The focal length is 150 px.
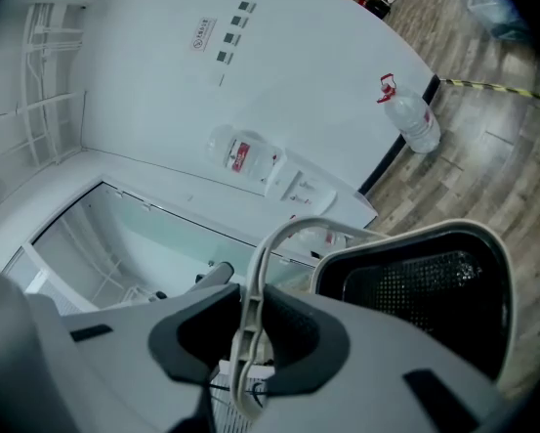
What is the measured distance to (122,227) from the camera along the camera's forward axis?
1.45 m

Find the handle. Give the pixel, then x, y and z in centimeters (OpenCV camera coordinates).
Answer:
(260, 260), at (-0.7, 3.4, 11.1)

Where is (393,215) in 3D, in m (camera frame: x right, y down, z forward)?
(0.823, -0.006, 0.843)

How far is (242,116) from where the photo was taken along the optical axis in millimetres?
831

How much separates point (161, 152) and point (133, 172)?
16.03 inches

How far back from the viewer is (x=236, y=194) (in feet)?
3.94

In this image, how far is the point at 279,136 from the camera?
0.91 m

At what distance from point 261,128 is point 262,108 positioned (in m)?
0.12

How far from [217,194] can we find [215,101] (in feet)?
2.38

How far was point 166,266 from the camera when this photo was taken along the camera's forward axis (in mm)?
1995

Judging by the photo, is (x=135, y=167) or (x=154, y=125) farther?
(x=135, y=167)

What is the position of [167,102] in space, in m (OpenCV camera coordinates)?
(-0.703, -0.808, 0.739)

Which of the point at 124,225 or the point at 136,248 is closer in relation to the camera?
the point at 124,225

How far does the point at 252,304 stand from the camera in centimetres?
10.0

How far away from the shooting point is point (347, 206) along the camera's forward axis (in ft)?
3.02

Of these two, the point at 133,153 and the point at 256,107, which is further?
the point at 133,153

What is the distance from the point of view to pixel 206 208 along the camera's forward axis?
119.2 cm

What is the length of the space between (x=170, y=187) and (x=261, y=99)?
3.430ft

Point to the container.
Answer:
(428, 283)
